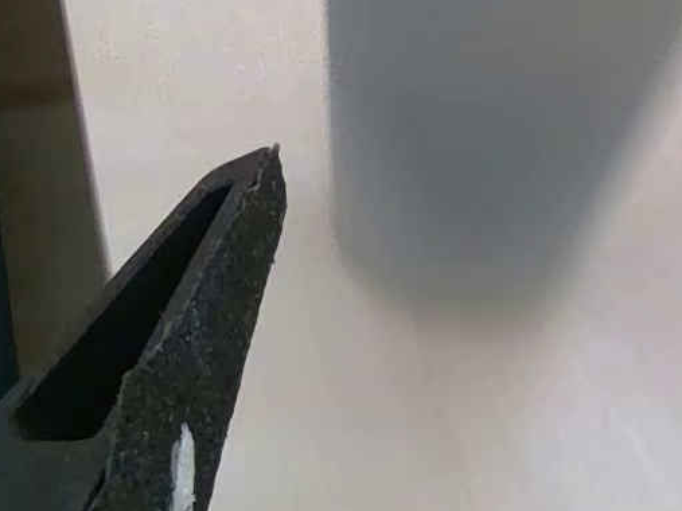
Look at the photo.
closer one (pixel (x=63, y=452), pixel (x=569, y=184)) = pixel (x=63, y=452)
pixel (x=299, y=191) camera range = 21 cm
depth to pixel (x=435, y=198) = 17 cm
which nearer pixel (x=392, y=496) vs pixel (x=115, y=465) = pixel (x=115, y=465)
depth of pixel (x=568, y=292) = 20 cm
